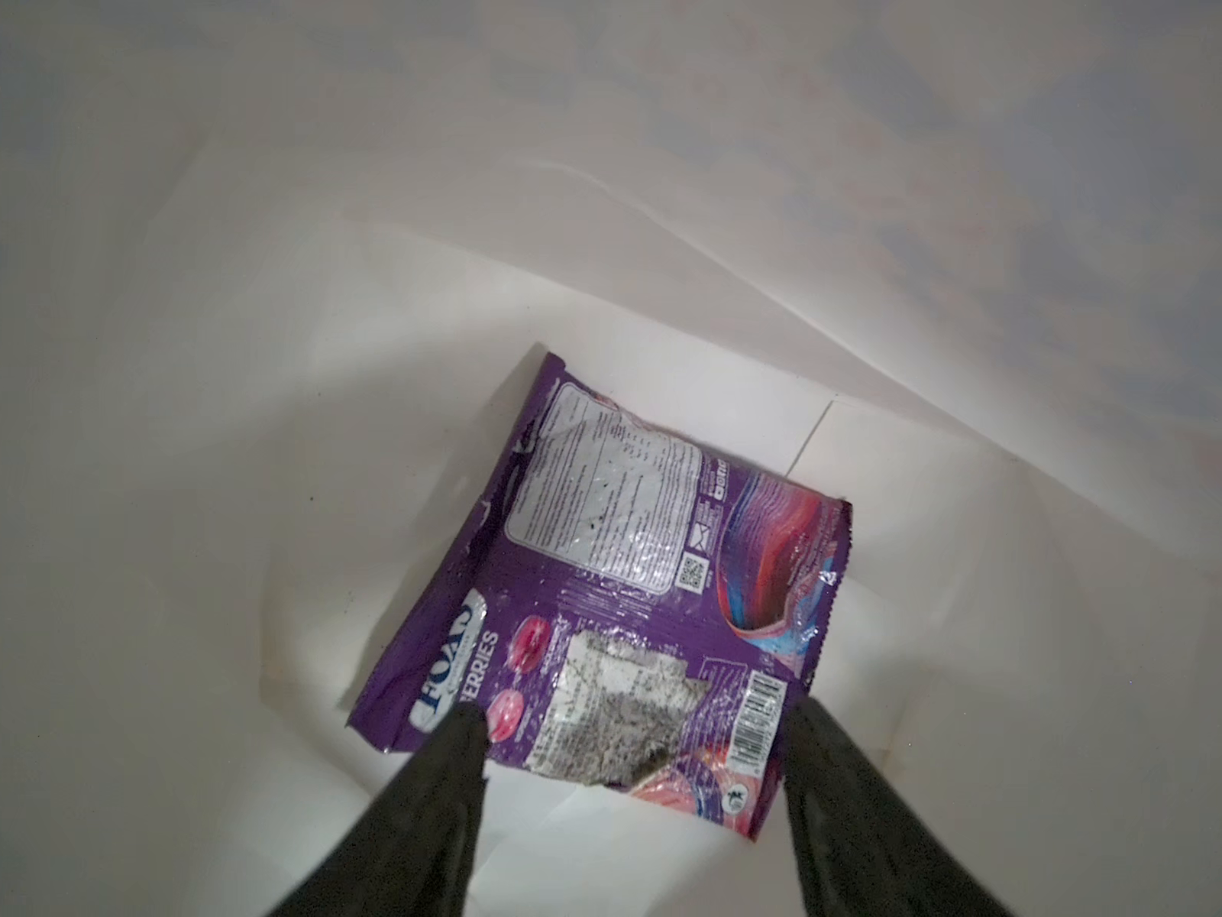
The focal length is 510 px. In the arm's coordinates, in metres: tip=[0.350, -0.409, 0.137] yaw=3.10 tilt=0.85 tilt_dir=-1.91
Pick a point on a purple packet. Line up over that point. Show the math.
Purple packet: at (620, 613)
Where the gripper would land: (534, 681)
Offset right in the picture ≈ 0.032 m
Offset up in the picture ≈ 0.022 m
Picture right, in the arm's axes = (cos(yaw), sin(yaw)) = (cos(3.10), sin(3.10)) = (-0.999, 0.042)
Picture up, in the arm's axes = (-sin(yaw), cos(yaw)) = (-0.042, -0.999)
Move = offset right × picture right + offset up × picture up = 0.032 × (-0.999, 0.042) + 0.022 × (-0.042, -0.999) = (-0.033, -0.021) m
Target = tip + move = (0.350, -0.409) + (-0.033, -0.021) = (0.317, -0.430) m
Distance to move = √((-0.033)² + (-0.021)²) = 0.039 m
Lined up before the move (within 0.02 m)? 0.039 ≥ 0.02, so no
